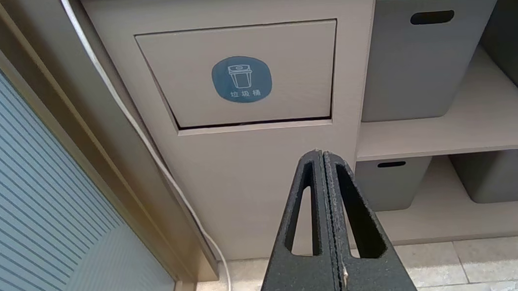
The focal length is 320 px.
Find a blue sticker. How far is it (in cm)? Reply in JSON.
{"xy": [241, 73], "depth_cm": 52.9}
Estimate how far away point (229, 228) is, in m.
0.864
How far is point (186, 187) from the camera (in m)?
0.722
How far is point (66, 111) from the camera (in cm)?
47.1
